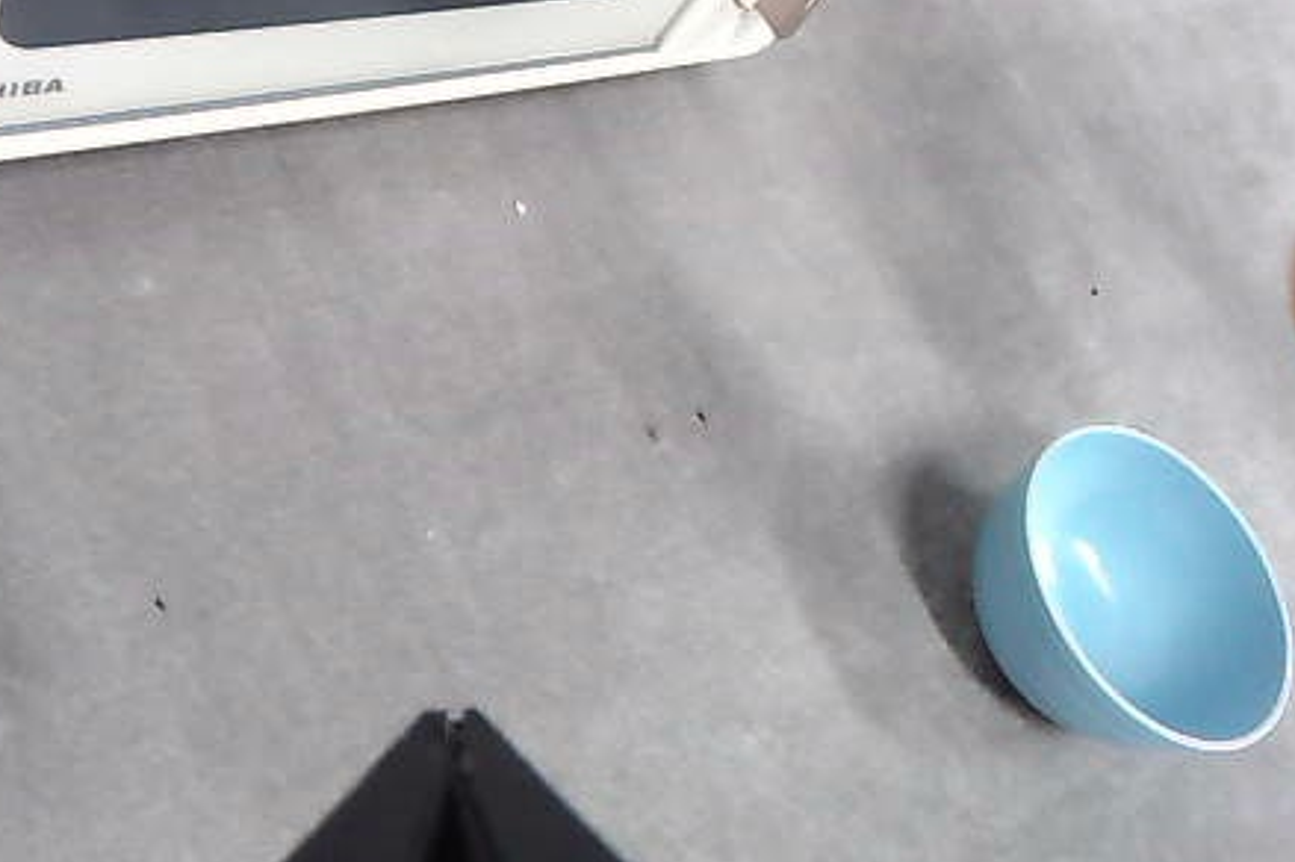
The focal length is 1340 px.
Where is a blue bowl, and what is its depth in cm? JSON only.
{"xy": [1131, 615], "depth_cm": 51.9}
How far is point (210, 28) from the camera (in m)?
0.383
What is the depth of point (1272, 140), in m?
0.735
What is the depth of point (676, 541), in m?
0.464
